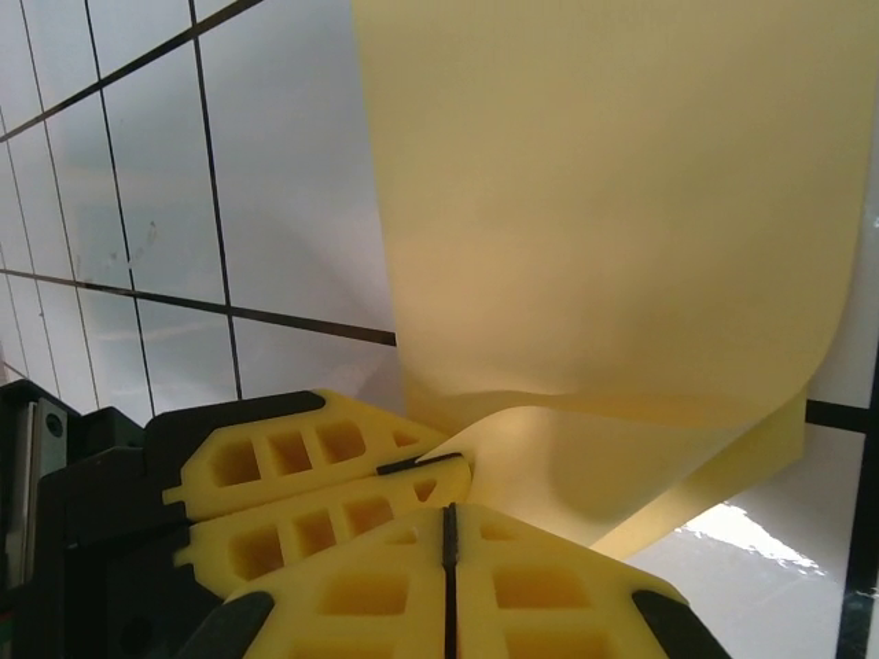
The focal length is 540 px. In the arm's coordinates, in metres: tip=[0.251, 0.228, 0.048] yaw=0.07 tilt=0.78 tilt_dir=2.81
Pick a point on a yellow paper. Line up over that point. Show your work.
Yellow paper: pixel (621, 181)
Where the gripper would land: (560, 467)
Gap right in the image ≈ 0.012 m
Gap up in the image ≈ 0.059 m
Image right, in the arm's axes = (cos(yaw), sin(yaw)) = (cos(0.07), sin(0.07)) = (0.998, 0.070)
Image up, in the arm's axes = (-sin(yaw), cos(yaw)) = (-0.070, 0.998)
Move = gap right × image right + gap up × image up = 0.012 × (0.998, 0.070) + 0.059 × (-0.070, 0.998) = (0.008, 0.060) m
Target = tip + move = (0.251, 0.228) + (0.008, 0.060) = (0.259, 0.288) m
Distance to move = √(0.008² + 0.060²) = 0.061 m
Already lined up (within 0.02 m)? 0.061 ≥ 0.02, so no
